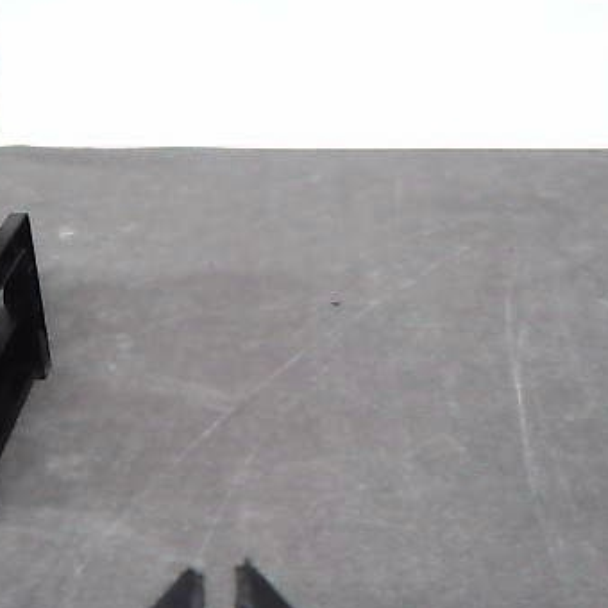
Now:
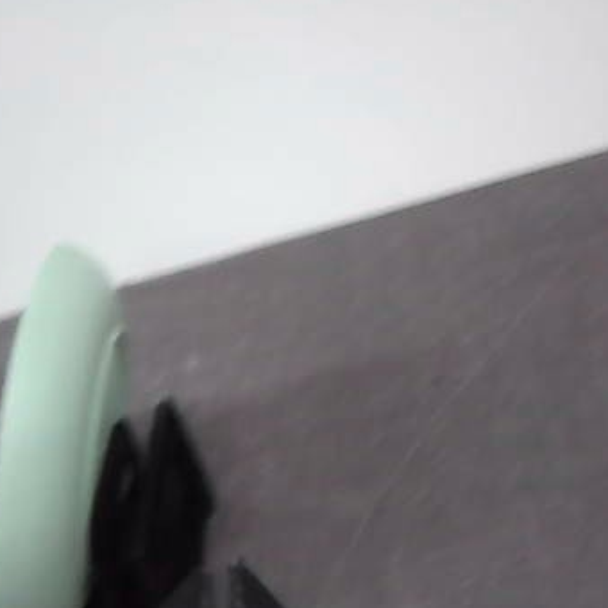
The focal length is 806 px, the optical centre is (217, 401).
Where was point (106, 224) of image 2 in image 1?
[8, 72]
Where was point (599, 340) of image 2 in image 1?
[512, 302]
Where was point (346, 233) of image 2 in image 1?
[269, 158]
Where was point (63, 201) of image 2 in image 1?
out of view
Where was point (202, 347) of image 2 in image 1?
[83, 222]
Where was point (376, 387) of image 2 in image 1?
[267, 296]
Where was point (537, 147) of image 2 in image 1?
[482, 126]
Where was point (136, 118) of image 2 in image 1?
out of view
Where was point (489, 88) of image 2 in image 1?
[452, 46]
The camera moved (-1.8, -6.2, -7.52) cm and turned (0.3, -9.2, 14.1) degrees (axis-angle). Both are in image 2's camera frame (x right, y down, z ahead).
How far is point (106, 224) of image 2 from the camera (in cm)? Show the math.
In image 1: (8, 72)
Lens distortion: small
With the camera's turn undone = (8, 72) rotated by (-0.3, 9.2, -14.1) degrees = (71, 131)
Disparity in y = 131 − 224 = -93 px
Pixels from centre = 131 − 401 = -270 px
Depth = (focal length × move down − pixels from centre × move ahead) ÷ disparity = (806 × (-6.2) − (-270) × (-7.52)) ÷ (-93) = (-4997.2 − 2030.4) ÷ (-93) = -7027.6 ÷ (-93) = 75.6 cm
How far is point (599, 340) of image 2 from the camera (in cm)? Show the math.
In image 1: (512, 302)
Lens distortion: small
With the camera's turn undone = (512, 302) rotated by (-0.3, 9.2, -14.1) degrees = (631, 209)
Disparity in y = 209 − 340 = -131 px
Pixels from centre = 209 − 401 = -192 px
Depth = (focal length × move down − pixels from centre × move ahead) ÷ disparity = (806 × (-6.2) − (-192) × (-7.52)) ÷ (-131) = (-4997.2 − 1443.84) ÷ (-131) = -6441.04 ÷ (-131) = 49.2 cm
